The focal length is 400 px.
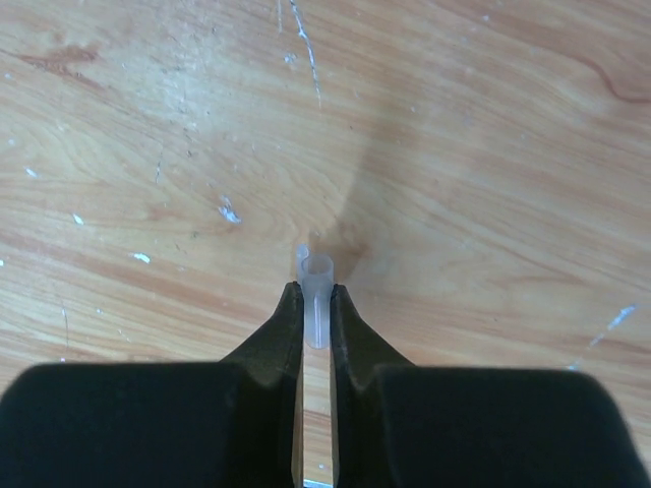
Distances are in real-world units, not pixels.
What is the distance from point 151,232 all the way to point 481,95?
122 mm

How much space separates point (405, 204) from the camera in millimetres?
135

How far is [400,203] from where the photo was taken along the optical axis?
13.5 cm

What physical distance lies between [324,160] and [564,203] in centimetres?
8.1

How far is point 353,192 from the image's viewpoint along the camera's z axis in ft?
0.438

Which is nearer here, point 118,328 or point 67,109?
point 67,109

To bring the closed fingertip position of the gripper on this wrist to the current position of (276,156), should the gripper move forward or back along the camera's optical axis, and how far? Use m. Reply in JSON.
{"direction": "back", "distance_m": 0.021}

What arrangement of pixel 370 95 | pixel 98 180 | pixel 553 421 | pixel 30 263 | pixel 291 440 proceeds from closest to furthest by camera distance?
pixel 553 421 < pixel 291 440 < pixel 370 95 < pixel 98 180 < pixel 30 263

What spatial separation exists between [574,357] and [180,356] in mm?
177

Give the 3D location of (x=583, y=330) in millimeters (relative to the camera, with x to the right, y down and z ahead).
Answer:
(108, 37, 162)

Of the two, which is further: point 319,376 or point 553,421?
point 319,376

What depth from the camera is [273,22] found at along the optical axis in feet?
0.351

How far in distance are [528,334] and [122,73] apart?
178 mm

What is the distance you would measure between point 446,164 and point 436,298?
0.186 feet

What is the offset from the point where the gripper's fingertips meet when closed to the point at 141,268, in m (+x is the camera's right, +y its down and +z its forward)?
(-0.066, -0.009, 0.008)

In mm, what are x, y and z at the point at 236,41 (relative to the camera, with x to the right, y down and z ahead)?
(-24, -56, 110)

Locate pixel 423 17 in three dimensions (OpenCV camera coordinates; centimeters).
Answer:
(2.7, -6.0, 10.4)

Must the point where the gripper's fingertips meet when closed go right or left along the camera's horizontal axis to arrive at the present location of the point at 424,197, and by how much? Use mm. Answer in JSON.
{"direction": "right", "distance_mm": 41}

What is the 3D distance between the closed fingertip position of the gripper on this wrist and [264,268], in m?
0.019

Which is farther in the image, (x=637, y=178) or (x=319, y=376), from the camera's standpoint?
(x=319, y=376)

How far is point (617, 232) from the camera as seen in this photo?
0.447ft

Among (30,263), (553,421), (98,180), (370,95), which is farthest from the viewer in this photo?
(30,263)

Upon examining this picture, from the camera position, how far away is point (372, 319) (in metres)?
0.165

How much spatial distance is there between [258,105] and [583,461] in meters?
0.114

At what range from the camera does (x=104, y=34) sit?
0.363 feet

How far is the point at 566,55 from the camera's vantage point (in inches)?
4.22

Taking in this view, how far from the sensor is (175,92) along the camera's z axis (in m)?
0.119
